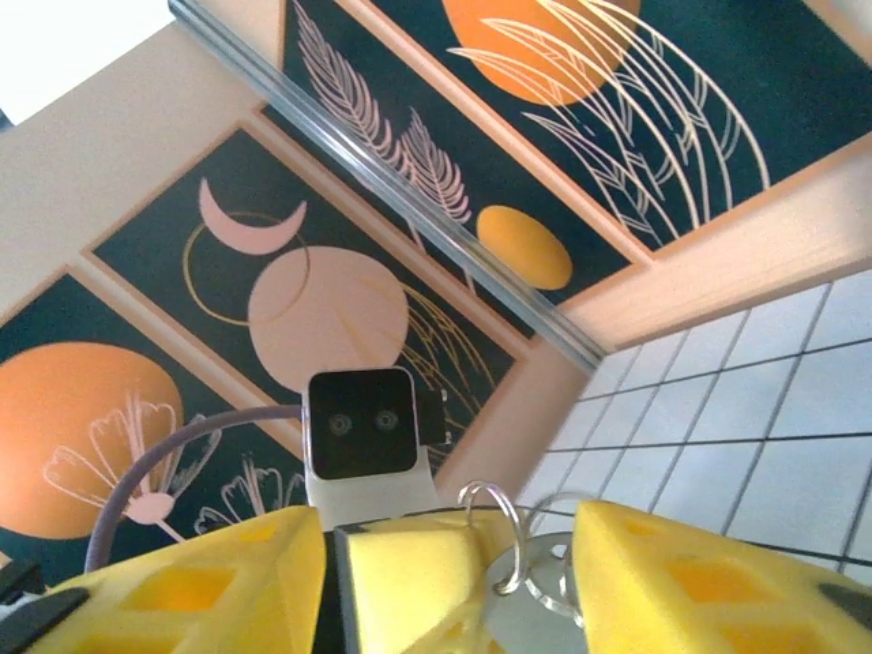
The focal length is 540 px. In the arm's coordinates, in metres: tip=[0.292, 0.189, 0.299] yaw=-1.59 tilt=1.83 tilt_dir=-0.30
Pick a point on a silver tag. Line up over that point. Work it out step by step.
Silver tag: at (525, 627)
Where the gripper would land: below the picture
Error right in the picture ≈ -0.011 m
Error up in the picture ≈ 0.018 m
Picture right, in the arm's axes = (cos(yaw), sin(yaw)) = (cos(-1.59), sin(-1.59)) = (-0.019, -1.000)
Picture up, in the arm's axes = (-sin(yaw), cos(yaw)) = (1.000, -0.019)
Move = error right × picture right + error up × picture up = -0.011 × (-0.019, -1.000) + 0.018 × (1.000, -0.019) = (0.018, 0.011) m
New position = tip + move = (0.292, 0.189) + (0.018, 0.011) = (0.310, 0.200) m
Length of the move = √(0.018² + 0.011²) = 0.021 m
Lined up before the move (within 0.02 m)? 0.021 ≥ 0.02, so no
